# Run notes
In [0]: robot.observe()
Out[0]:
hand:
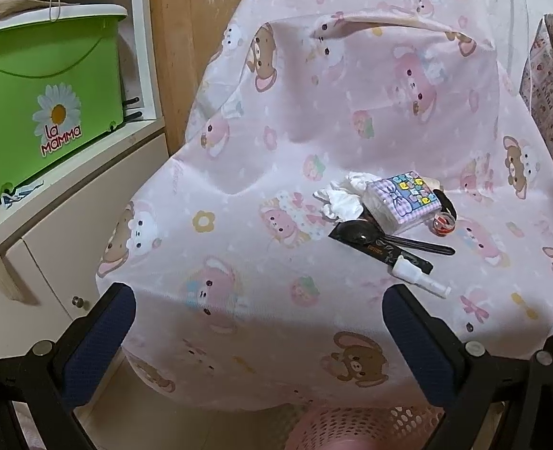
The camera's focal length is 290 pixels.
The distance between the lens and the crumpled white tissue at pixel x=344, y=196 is 0.300 metres.
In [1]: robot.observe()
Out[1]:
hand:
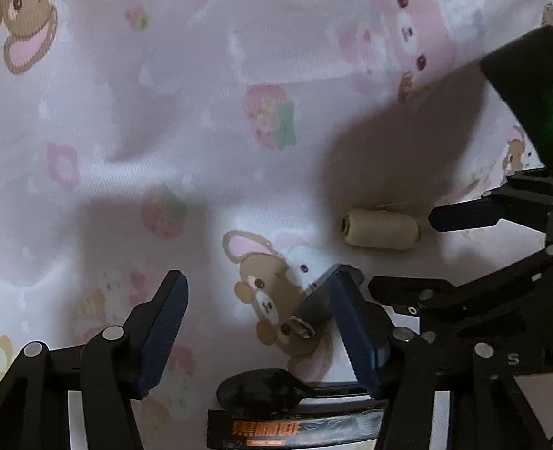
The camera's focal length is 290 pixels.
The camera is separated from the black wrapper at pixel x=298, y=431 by 0.111 metres.
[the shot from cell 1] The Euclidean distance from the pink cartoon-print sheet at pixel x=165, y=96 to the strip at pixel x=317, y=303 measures 0.126 metres.
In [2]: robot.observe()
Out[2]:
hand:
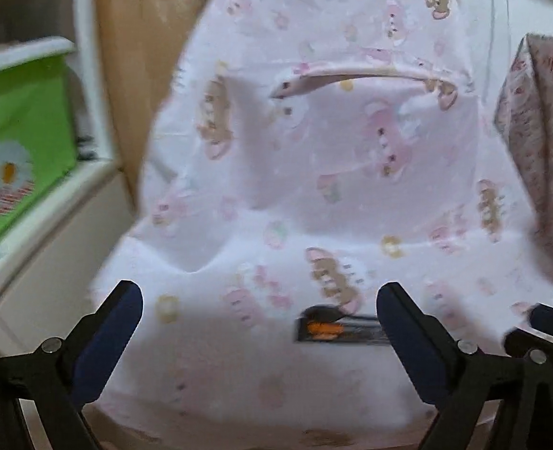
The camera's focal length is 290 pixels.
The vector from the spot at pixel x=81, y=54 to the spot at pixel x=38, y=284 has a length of 0.442 metres.
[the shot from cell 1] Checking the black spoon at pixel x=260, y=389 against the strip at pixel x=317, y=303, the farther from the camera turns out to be the strip.
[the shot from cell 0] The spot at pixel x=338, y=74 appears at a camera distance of 0.295 metres.
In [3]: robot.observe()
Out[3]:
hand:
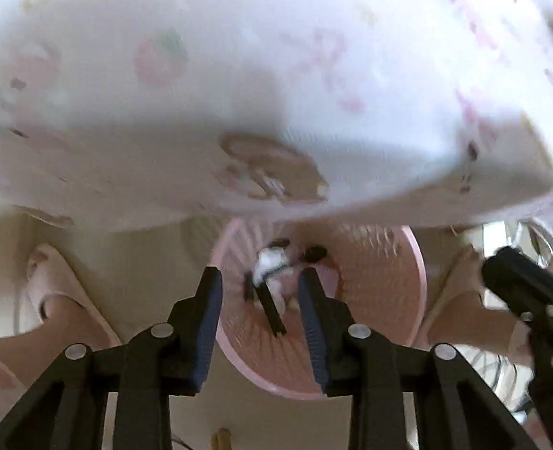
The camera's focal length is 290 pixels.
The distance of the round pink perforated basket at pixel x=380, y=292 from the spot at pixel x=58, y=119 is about 0.400 metres.
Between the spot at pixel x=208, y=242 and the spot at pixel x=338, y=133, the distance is 0.425 metres.
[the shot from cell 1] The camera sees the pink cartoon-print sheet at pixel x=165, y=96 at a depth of 0.117 metres.
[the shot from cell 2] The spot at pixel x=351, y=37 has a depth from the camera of 0.385 metres.
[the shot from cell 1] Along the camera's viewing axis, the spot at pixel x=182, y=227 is 0.162 metres out.
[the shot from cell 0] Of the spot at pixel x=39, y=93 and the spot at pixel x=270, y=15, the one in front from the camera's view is the spot at pixel x=39, y=93.
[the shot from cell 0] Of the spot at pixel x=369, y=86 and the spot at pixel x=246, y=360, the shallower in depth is the spot at pixel x=246, y=360.
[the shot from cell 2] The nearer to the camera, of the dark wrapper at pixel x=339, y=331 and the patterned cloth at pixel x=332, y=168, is the dark wrapper.
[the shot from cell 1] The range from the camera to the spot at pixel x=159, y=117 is 0.124 metres.
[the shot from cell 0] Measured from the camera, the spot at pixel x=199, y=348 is 0.243 metres away.
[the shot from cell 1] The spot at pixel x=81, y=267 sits 0.141 metres from the camera.
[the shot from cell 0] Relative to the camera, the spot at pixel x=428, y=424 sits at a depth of 0.314 metres.
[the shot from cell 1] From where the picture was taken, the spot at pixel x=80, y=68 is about 0.095 metres away.
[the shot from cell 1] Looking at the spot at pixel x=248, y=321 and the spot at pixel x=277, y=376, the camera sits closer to the spot at pixel x=277, y=376.
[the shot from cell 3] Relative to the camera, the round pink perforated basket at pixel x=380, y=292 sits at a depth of 0.384 metres.
